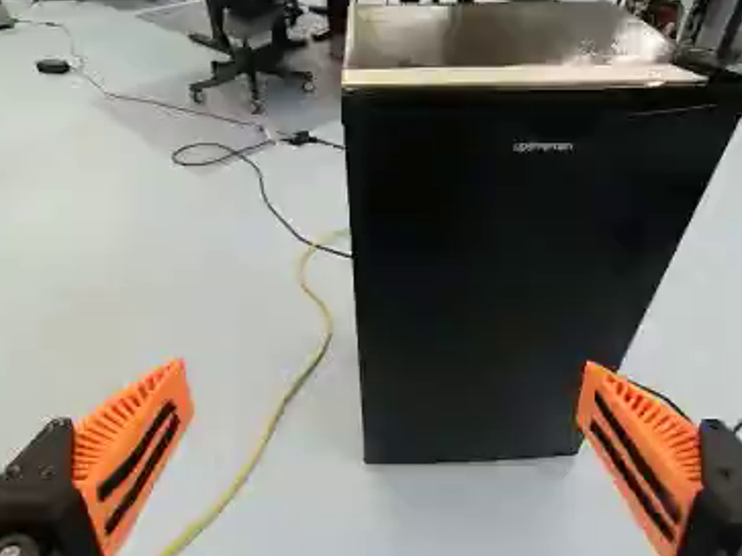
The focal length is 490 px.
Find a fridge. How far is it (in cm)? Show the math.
Position in the image: (518, 274)
Edges: (350, 235), (689, 222)
Size in the image = √((689 − 350)² + (235 − 222)²) = 339 px
True size ≈ 44.9 cm
Distance from the camera = focal length × true size / size in the image = 490 × 44.9 / 339 = 64.9 cm
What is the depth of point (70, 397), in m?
1.140
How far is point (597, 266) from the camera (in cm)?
69.0
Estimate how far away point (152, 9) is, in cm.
408.6
